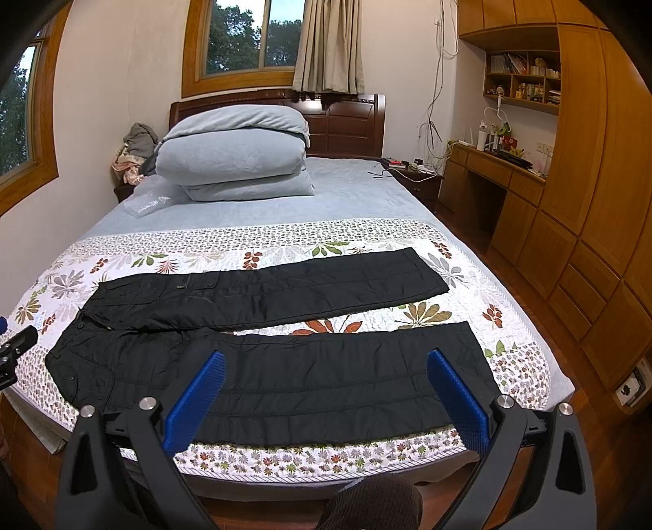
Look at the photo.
Operator: Where along the depth axis is pixel (156, 144), counting from the camera? (Unit: feet) No need to be exact.
Robot: 5
Operator: Compare the depth of pixel (303, 283) and pixel (454, 85); which is closer to the camera?
Robot: pixel (303, 283)
Operator: Camera-wise, pixel (374, 257) or pixel (503, 226), which is closer?
Robot: pixel (374, 257)
Operator: Pixel (181, 97) is how far from the camera? (Unit: feet) No need to be exact.
Robot: 5
Operator: How far is pixel (222, 319) to pixel (156, 144)? (Unit: feet) No need to be exact.
Robot: 7
Operator: Estimate how far pixel (181, 97) lies from pixel (303, 283) in the physical scene. (Unit: feet) No need to be exact.
Robot: 7
Operator: In the actual world, pixel (374, 257) is how far from pixel (503, 226)? (Unit: feet) No need to be exact.
Robot: 5
